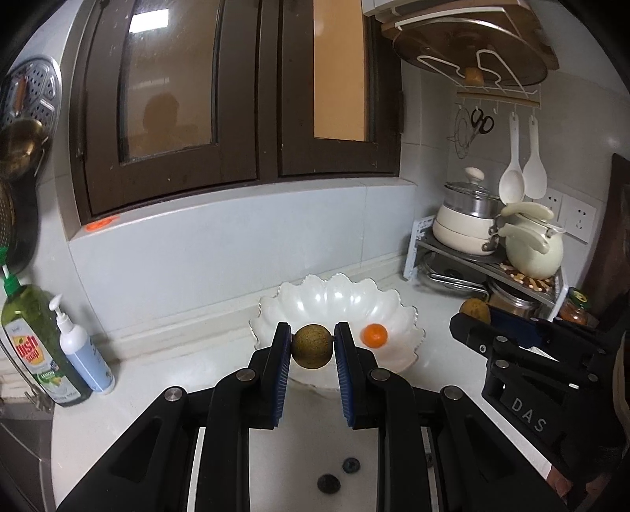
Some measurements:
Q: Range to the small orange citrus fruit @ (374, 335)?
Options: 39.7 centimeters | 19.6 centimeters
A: 39.7 centimeters
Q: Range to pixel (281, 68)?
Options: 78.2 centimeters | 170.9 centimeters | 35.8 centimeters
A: 35.8 centimeters
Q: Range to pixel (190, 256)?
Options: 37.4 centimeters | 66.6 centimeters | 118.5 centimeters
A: 37.4 centimeters
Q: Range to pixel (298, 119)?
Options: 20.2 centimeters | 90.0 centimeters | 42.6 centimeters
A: 42.6 centimeters
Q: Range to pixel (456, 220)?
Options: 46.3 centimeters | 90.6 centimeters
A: 46.3 centimeters
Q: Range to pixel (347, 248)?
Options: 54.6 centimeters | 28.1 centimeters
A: 54.6 centimeters
